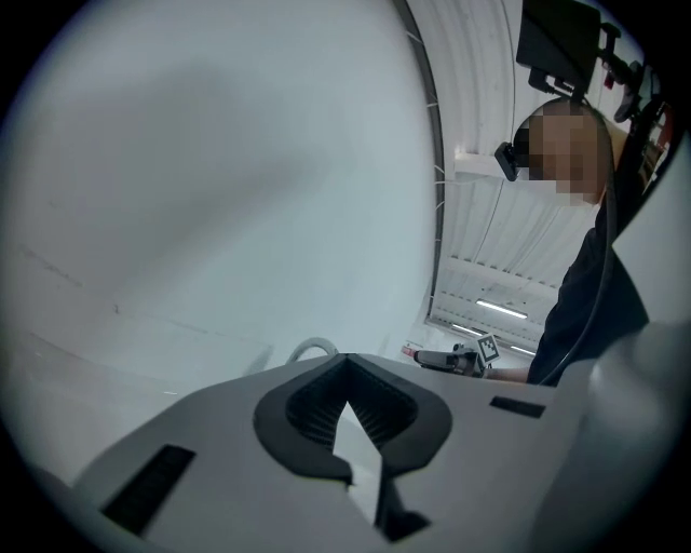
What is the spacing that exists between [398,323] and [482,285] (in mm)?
2770

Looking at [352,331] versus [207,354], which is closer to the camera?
[207,354]

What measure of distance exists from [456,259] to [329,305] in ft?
10.108

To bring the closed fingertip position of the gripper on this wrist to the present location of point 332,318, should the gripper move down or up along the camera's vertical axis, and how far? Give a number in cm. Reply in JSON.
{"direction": "down", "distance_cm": 9.2}

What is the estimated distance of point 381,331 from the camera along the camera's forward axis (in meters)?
1.183

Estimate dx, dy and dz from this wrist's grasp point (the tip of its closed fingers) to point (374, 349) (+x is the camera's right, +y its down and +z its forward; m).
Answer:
(0.207, 0.488, 1.050)

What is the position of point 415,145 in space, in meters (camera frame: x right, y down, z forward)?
(0.435, -0.831, 0.809)

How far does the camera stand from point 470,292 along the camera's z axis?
3.476m

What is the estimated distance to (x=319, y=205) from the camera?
388 millimetres

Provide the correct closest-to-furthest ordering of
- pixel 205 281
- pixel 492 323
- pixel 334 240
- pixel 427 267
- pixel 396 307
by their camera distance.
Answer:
pixel 205 281
pixel 334 240
pixel 396 307
pixel 427 267
pixel 492 323

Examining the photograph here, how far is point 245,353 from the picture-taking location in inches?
12.62

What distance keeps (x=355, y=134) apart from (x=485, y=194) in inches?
75.51

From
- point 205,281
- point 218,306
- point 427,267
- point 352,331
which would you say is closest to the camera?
point 205,281

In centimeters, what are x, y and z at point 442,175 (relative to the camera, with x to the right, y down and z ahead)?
(99.1, -105.1, 137.0)

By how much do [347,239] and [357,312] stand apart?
0.366 m

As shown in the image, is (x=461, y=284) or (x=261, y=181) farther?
(x=461, y=284)

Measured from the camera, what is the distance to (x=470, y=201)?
1.594 m

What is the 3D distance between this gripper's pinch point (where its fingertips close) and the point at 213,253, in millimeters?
274

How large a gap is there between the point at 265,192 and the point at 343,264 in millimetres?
332

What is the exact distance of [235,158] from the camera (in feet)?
0.675

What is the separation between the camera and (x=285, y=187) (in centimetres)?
30.1

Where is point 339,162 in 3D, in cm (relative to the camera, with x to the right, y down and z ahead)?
(-1.7, -31.9, 39.6)

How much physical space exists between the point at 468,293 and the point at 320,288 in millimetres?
4482

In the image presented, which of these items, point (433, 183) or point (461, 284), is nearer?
point (433, 183)

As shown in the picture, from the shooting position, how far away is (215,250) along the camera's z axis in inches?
9.03

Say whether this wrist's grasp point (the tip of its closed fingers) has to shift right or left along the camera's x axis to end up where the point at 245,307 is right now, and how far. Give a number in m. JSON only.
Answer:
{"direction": "left", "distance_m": 0.213}

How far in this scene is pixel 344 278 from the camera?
0.574 metres
